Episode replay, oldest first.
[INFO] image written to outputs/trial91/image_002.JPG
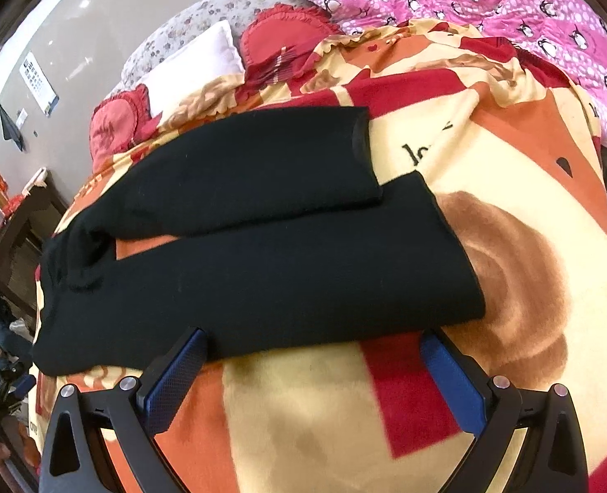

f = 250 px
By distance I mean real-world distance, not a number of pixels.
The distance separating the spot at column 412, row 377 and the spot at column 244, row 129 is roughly 0.218 m.
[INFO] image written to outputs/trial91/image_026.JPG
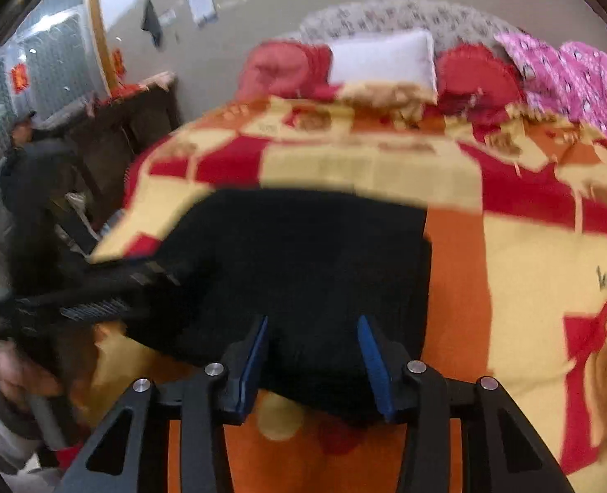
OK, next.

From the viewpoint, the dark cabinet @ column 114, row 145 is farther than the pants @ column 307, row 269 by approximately 1.622 m.
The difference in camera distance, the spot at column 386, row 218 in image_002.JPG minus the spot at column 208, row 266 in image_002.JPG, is -0.026 m.
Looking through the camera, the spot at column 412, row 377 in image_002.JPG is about 0.098 m away.
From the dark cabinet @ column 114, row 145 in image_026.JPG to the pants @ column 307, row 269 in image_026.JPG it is 2.616 m.
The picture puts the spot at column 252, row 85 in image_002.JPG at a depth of 0.571 m.
